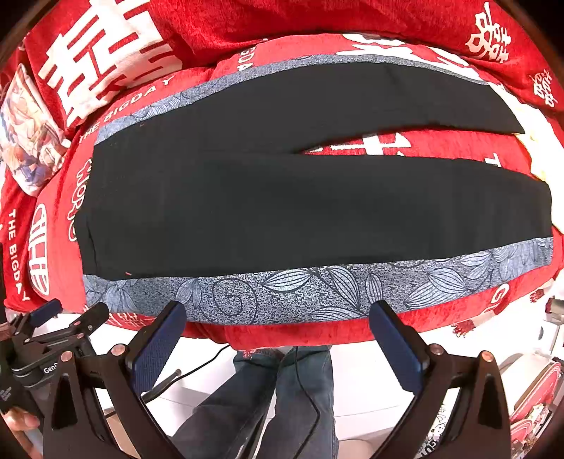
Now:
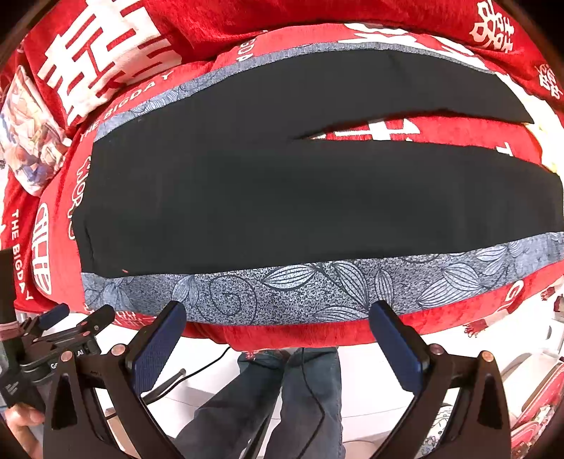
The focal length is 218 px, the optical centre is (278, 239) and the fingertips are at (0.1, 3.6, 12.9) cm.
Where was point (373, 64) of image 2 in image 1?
[369, 77]
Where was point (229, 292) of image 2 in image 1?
[231, 294]
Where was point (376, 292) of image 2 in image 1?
[366, 294]
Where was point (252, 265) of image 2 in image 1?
[253, 269]
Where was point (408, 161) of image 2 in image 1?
[400, 173]
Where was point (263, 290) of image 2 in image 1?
[263, 292]
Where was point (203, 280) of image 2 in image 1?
[207, 283]
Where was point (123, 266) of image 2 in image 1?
[126, 268]
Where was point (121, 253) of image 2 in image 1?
[123, 255]
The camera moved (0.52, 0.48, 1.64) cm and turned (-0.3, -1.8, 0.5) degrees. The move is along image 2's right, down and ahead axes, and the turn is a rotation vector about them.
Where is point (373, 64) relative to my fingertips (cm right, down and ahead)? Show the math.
Match in image 1: (369, 77)
Lens distortion: too large to triangulate
Depth ≈ 14.5 cm
Right of the camera ≈ 9.3 cm
Down from the camera ≈ -17.2 cm
From the fingertips = (right, down, depth) − fingertips = (9.3, -17.2, 14.5) − (0.1, 3.6, 12.9) = (9.2, -20.8, 1.6) cm
Would the fingertips close on that exact spot? no
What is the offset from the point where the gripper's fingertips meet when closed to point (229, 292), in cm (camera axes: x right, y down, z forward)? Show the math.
Match in image 1: (231, 294)
Lens distortion: too large to triangulate
Depth ≈ 19.7 cm
Right of the camera ≈ -4.6 cm
Down from the camera ≈ 5.0 cm
From the fingertips = (right, down, depth) − fingertips = (-4.6, 5.0, 19.7) − (0.1, 3.6, 12.9) = (-4.7, 1.4, 6.8) cm
Would the fingertips close on that exact spot? no
